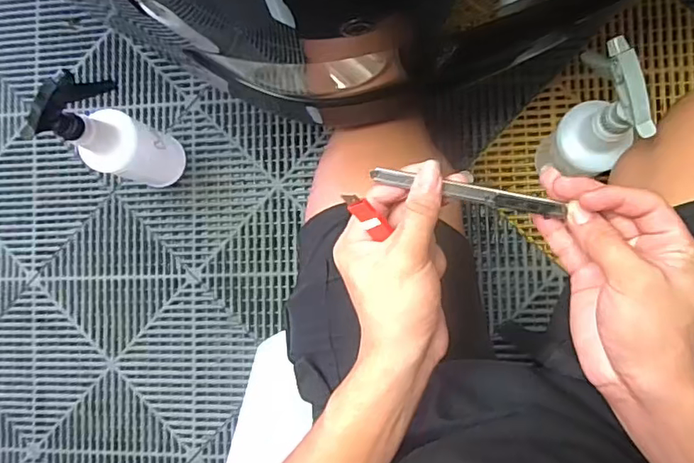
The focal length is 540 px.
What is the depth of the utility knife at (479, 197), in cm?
36.5
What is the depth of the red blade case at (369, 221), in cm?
36.0
